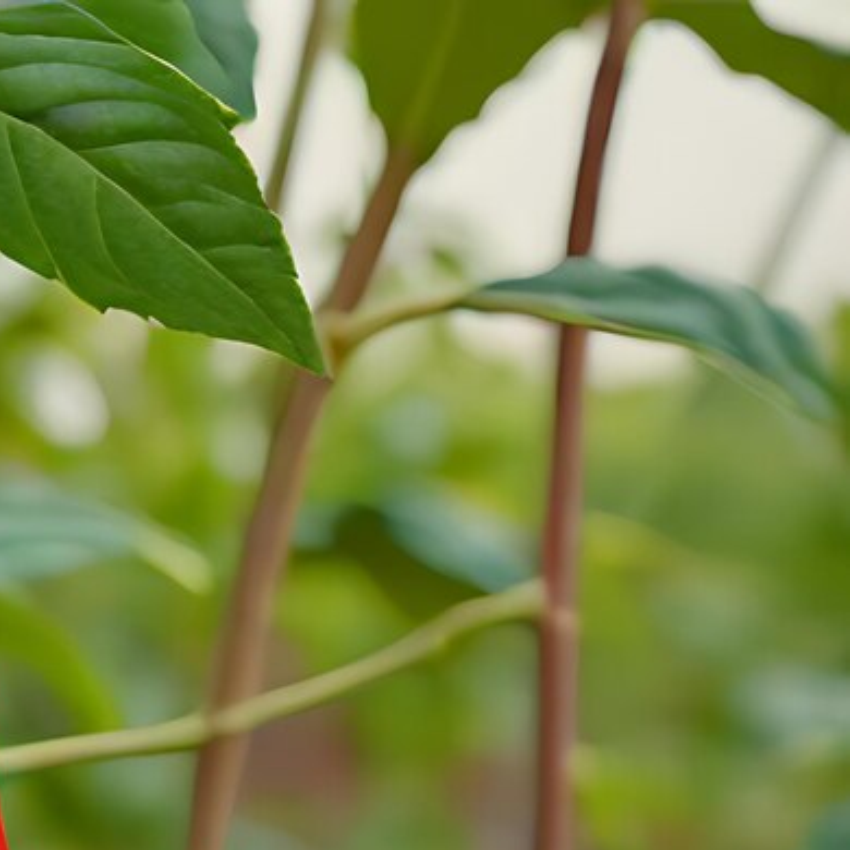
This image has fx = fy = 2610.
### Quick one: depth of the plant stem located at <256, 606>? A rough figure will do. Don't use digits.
Sixteen inches

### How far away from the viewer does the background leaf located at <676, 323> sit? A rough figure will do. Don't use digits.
Fourteen inches

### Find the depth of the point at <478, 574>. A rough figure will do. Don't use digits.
Nineteen inches

